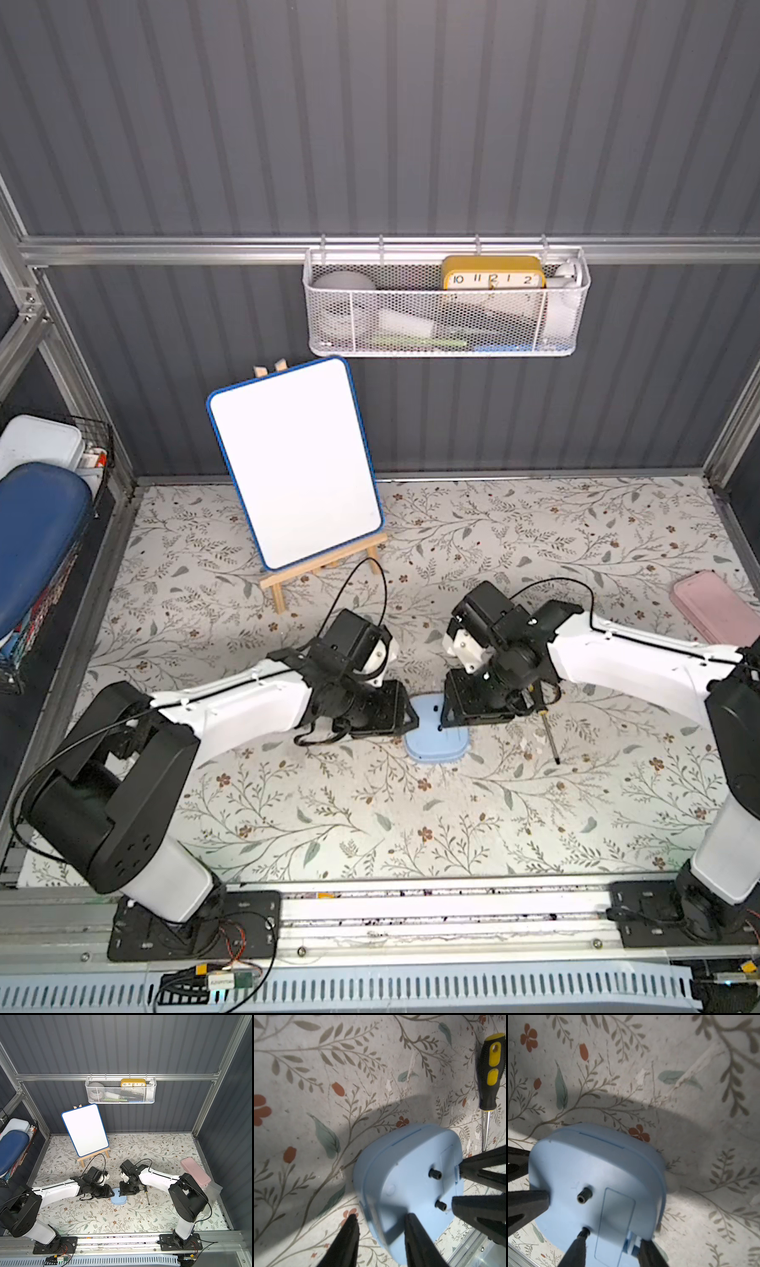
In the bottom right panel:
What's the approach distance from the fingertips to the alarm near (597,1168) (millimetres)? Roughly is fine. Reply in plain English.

Around 10 millimetres forward.

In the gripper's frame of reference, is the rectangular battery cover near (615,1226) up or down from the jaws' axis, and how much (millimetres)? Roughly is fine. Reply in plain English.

Shift 13 millimetres up to line up.

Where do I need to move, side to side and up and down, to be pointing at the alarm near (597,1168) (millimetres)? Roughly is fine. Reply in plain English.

That's 9 millimetres to the left and 44 millimetres up.

